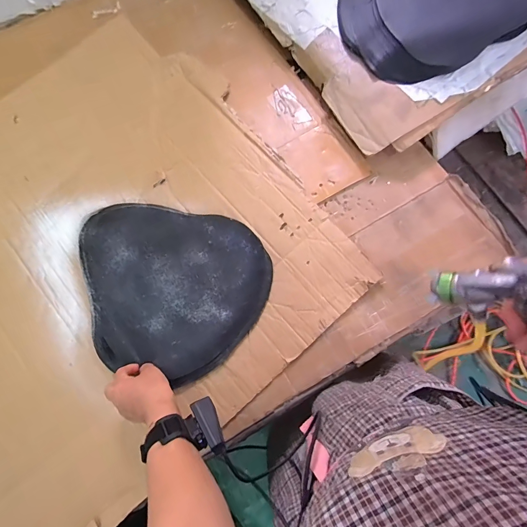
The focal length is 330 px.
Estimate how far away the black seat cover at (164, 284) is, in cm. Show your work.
Edge pixels: (83, 273), (273, 273)
Real size ≈ 36.2 cm
Apparent size = 273 − 83 = 190 px
Distance = focal length × real size / apparent size = 330 × 36.2 / 190 = 62.9 cm
